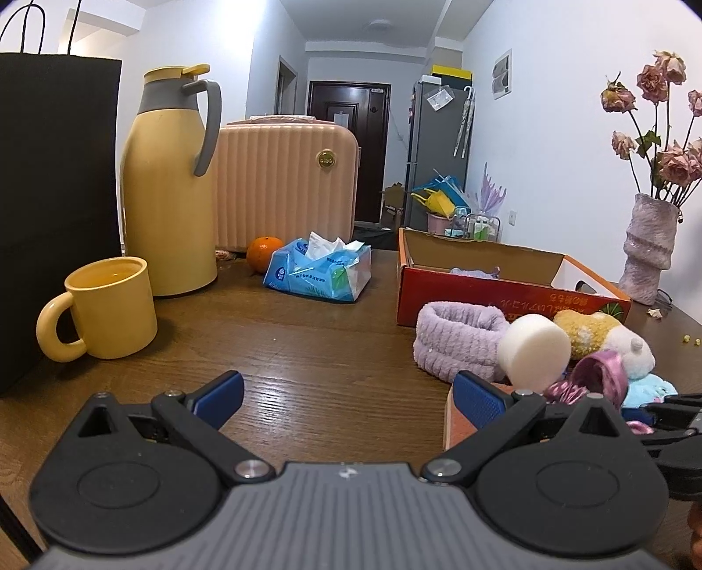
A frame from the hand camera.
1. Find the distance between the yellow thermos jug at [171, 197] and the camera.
35.8 cm or so.
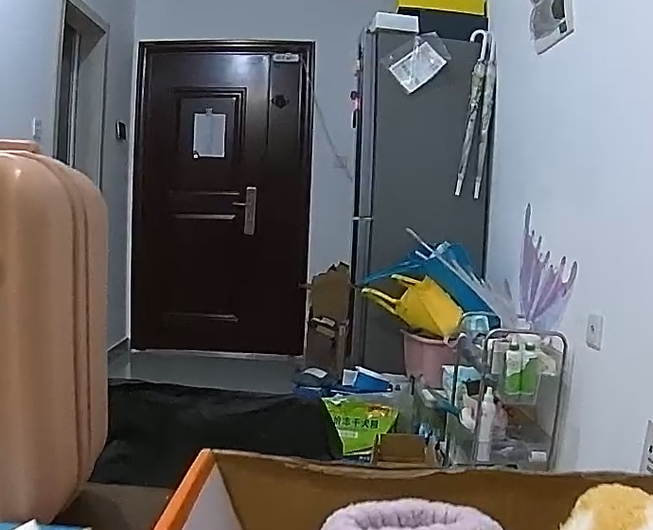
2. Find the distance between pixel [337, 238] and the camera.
481.2 cm or so.
